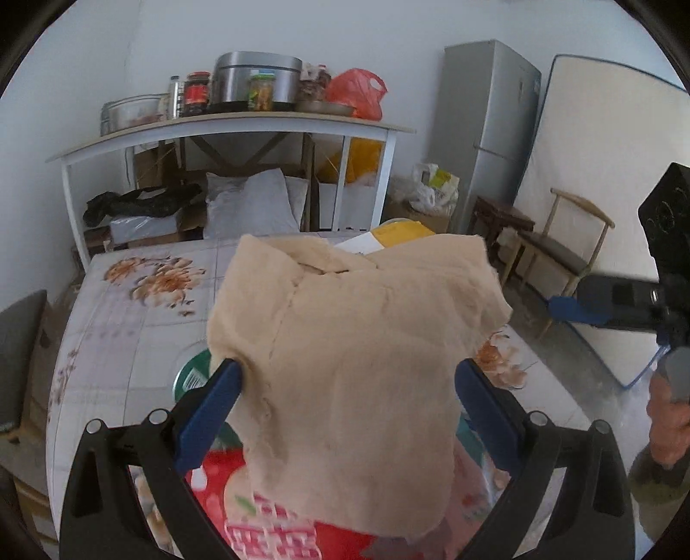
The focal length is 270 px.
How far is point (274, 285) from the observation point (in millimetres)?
119

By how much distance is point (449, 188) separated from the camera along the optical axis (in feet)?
5.369

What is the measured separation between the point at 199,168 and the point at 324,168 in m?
0.882

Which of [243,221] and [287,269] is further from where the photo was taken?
[243,221]

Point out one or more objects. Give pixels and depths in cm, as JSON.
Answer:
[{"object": "crumpled tan paper bag", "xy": [354, 371], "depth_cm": 10.7}, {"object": "white shelf", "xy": [242, 125], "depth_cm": 56.4}, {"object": "wooden chair", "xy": [561, 250], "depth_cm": 100.8}, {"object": "flowered table", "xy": [130, 328], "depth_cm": 25.3}]

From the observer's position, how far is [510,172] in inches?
60.98

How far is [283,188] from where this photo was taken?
1.222 meters

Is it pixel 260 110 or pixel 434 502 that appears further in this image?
pixel 260 110

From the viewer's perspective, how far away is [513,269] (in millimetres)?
1483

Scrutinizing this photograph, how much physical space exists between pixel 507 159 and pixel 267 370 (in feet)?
6.828

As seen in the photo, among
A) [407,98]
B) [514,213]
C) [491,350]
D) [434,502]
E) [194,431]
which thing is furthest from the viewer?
[407,98]

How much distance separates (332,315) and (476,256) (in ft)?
0.335

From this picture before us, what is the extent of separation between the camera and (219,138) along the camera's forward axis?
1.440 metres

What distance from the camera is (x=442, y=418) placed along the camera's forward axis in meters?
0.110

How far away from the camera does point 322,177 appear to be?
1.654 meters

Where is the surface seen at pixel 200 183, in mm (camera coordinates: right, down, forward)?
(-762, -562, 1167)

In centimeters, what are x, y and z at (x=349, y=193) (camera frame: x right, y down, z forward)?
(2.1, -58.7, 154.5)

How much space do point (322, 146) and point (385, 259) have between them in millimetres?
1892
